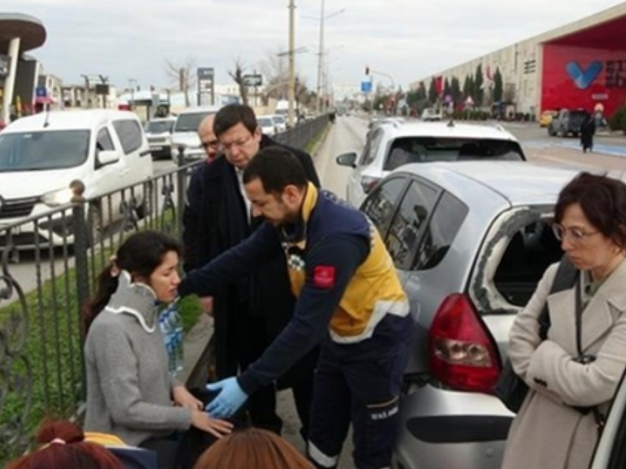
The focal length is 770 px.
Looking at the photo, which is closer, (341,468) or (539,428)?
(539,428)

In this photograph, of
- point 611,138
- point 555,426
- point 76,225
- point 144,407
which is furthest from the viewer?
point 611,138

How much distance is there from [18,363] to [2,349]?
38cm

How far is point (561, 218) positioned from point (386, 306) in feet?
2.88

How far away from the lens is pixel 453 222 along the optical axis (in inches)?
132

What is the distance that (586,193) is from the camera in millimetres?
2253

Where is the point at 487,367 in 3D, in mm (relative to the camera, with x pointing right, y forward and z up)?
(655, 2911, -499)

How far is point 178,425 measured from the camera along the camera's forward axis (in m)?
2.66

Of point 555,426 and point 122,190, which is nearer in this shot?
point 555,426

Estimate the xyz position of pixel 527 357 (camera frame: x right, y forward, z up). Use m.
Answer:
(0.65, 2.34, -0.37)

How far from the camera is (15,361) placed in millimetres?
3271

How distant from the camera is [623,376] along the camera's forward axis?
5.22 ft

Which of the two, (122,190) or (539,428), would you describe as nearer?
(539,428)

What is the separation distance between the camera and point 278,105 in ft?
229

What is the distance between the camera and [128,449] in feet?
5.38

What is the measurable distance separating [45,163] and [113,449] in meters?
10.3

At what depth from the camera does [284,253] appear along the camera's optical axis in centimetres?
340

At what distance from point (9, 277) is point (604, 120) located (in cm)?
6382

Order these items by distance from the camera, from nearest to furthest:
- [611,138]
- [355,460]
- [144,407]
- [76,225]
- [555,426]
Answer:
[555,426] → [144,407] → [355,460] → [76,225] → [611,138]

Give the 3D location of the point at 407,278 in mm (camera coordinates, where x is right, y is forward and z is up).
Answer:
(442, 3607, -207)

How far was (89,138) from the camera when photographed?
11.7 metres

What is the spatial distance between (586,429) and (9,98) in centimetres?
7279

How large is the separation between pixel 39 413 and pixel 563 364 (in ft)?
9.73
